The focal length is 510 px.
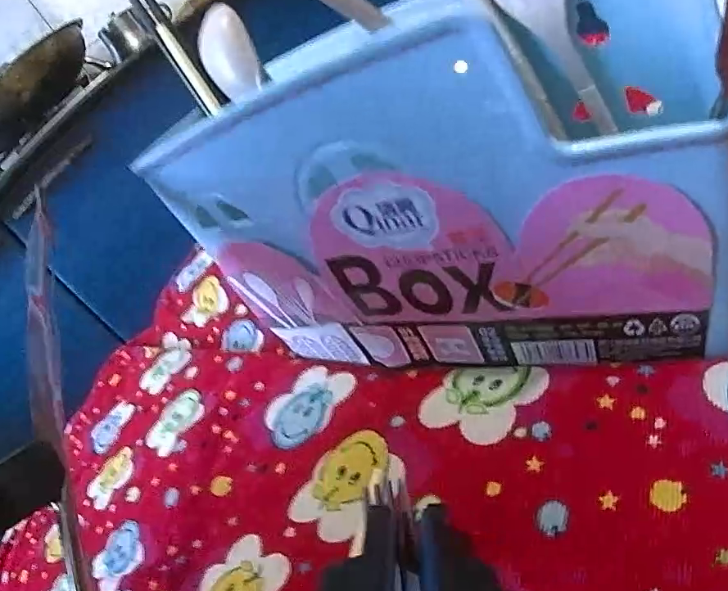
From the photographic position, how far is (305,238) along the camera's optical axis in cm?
15.2

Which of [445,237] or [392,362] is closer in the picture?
[445,237]

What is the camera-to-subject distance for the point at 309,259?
15.9 cm

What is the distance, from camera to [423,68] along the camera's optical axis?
98 mm

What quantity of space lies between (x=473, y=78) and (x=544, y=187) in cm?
3.0

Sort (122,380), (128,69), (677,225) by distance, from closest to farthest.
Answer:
(677,225)
(122,380)
(128,69)

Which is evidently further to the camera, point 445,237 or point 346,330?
point 346,330

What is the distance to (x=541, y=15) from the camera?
0.409 ft

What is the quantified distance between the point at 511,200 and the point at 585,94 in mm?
59

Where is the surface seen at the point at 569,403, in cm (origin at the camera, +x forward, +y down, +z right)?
(13.1, 2.9, 5.8)

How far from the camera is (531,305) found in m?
0.14

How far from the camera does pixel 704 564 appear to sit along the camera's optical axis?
0.261ft

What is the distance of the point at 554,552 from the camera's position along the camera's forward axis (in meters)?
0.10

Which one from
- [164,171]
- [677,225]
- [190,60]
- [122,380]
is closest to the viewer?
[677,225]

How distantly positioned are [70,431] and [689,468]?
14.00 inches

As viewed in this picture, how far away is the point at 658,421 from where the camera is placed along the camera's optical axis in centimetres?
11.2

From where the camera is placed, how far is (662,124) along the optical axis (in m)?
0.14

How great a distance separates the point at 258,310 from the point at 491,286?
103 mm

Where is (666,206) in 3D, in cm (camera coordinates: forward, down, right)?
(9.8, -2.3, 6.7)

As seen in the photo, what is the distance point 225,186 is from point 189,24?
61.4 centimetres

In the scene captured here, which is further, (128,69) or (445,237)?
(128,69)

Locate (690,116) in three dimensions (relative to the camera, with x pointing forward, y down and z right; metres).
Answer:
(0.125, -0.061, 0.097)

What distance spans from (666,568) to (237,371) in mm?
201
